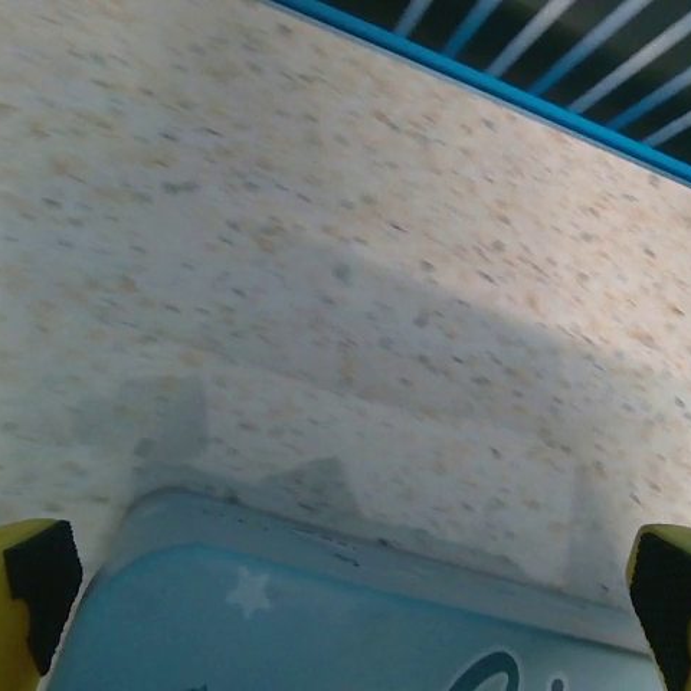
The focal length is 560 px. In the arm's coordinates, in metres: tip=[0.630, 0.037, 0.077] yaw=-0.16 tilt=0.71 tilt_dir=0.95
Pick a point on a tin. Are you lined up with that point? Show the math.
Tin: pixel (314, 635)
Where the gripper would land if it went straight down: (273, 507)
Error right in the picture: about 0.000 m
Error up in the picture: about -0.019 m
Picture right, in the arm's axes = (cos(yaw), sin(yaw)) = (cos(-0.16), sin(-0.16)) = (0.987, -0.159)
Picture up, in the arm's axes = (-sin(yaw), cos(yaw)) = (0.159, 0.987)
Move = error right * picture right + error up * picture up = 0.000 * (0.987, -0.159) + (-0.019) * (0.159, 0.987) = (-0.003, -0.019) m
New position = tip + move = (0.630, 0.037) + (-0.003, -0.019) = (0.627, 0.018) m
Distance to move = sqrt((-0.003)^2 + (-0.019)^2) = 0.019 m
Lined up (within 0.02 m)? 0.019 < 0.02, so yes
